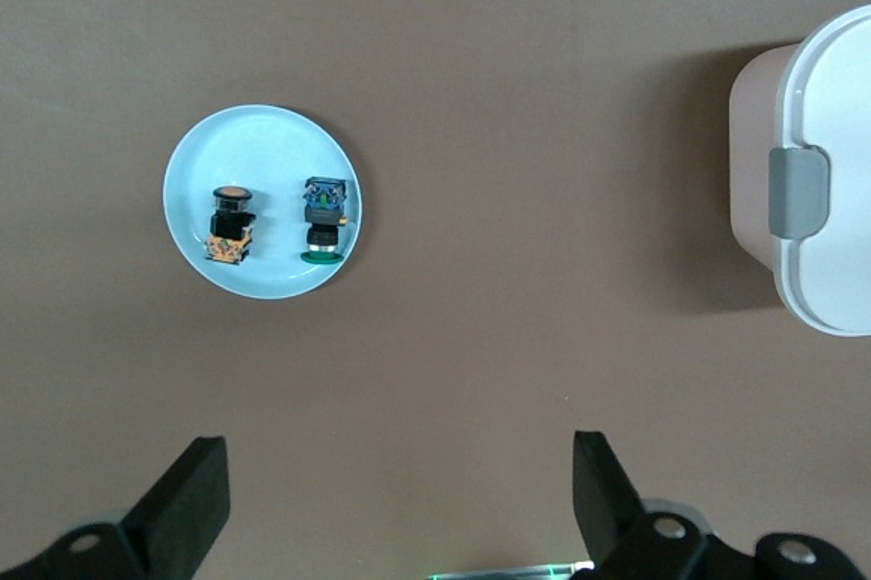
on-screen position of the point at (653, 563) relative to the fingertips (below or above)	below
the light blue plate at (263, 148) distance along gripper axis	39.2cm
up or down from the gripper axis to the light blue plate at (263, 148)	up
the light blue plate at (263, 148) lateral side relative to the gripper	left
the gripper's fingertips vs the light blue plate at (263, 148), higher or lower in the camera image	lower
